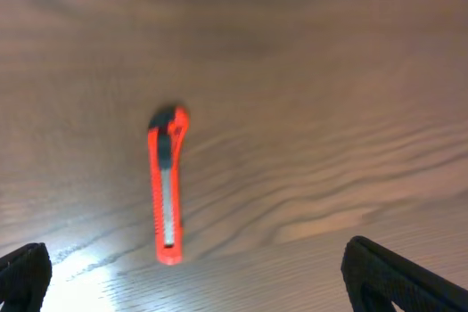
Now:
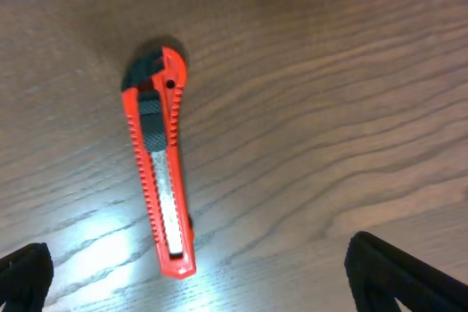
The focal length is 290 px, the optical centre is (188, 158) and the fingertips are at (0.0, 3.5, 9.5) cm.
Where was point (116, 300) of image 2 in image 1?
[119, 281]
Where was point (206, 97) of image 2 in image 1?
[199, 140]
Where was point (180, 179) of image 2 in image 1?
[177, 191]
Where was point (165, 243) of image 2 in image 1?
[162, 235]
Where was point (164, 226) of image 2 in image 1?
[163, 223]
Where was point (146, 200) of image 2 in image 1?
[153, 203]
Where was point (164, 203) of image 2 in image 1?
[165, 206]
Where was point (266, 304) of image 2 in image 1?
[230, 293]
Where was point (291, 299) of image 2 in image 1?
[248, 290]
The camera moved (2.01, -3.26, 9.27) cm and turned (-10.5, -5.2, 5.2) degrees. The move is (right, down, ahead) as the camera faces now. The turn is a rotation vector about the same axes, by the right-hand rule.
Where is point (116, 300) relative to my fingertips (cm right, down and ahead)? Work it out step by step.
Same point in image 1: (119, 281)
Lens distortion: small
Corrected for the turn = (119, 281) rotated by (10.5, 5.2, -5.2) degrees = (158, 225)
Shift in y = 225 − 300 = -75 px
Pixels from centre = 225 − 158 = 67 px
Depth = (focal length × move down − pixels from centre × move ahead) / shift = (290 × (-3.26) − 67 × 9.27) / (-75) = (-945.4 − 621.09) / (-75) = -1566.49 / (-75) = 20.9 cm
Right of the camera ≈ -5.2 cm
Down from the camera ≈ 10.4 cm
From the fingertips = (right, down, depth) − fingertips = (-5.2, 10.4, 20.9) − (0.0, 3.5, 9.5) = (-5.2, 6.9, 11.4) cm
Would closing now pinch that exact spot? no
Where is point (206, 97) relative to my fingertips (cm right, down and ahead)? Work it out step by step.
Same point in image 1: (199, 140)
Lens distortion: small
Corrected for the turn = (199, 140) rotated by (10.5, 5.2, -5.2) degrees = (222, 83)
Shift in x = 222 − 206 = 16 px
Pixels from centre = 222 − 188 = 34 px
Depth = (focal length × move right − pixels from centre × move ahead) / shift = (290 × 2.01 − 34 × 9.27) / 16 = (582.9 − 315.18) / 16 = 267.72 / 16 = 16.7 cm
Right of the camera = (x − centre x) × depth / focal length = (206 − 188) × 16.7 / 290 = 1.0 cm
Down from the camera = (y − centre y) × depth / focal length = (97 − 158) × 16.7 / 290 = -3.5 cm
From the fingertips = (right, down, depth) − fingertips = (1.0, -3.5, 16.7) − (0.0, 3.5, 9.5) = (1.0, -7.0, 7.2) cm
Would closing now pinch that exact spot? no
